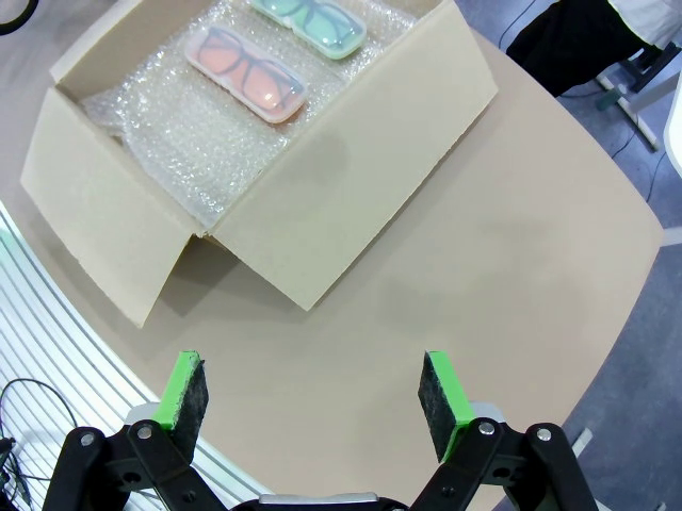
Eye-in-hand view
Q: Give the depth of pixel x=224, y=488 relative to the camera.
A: 36.9 cm
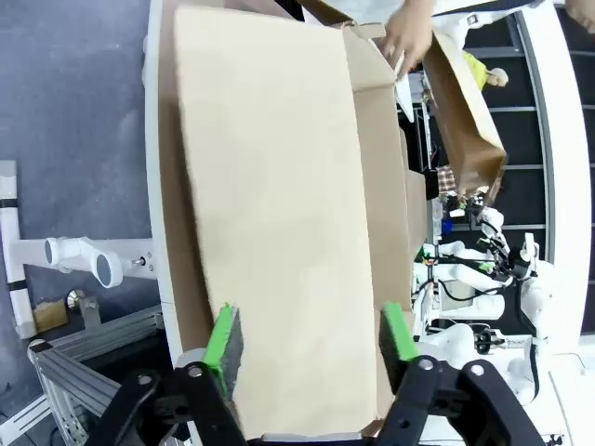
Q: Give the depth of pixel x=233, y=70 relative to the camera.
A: 17.7 cm
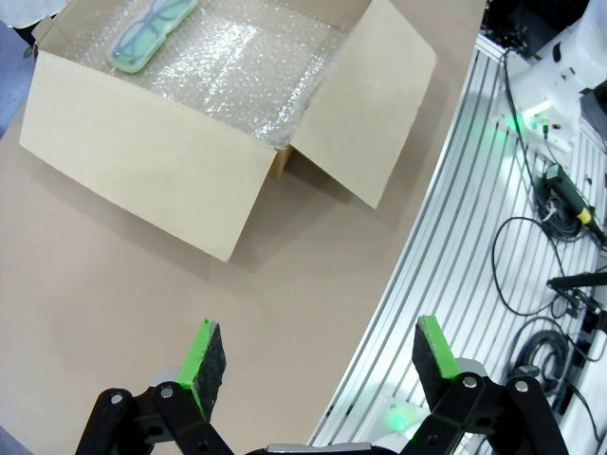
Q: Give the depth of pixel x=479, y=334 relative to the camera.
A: 56.5 cm
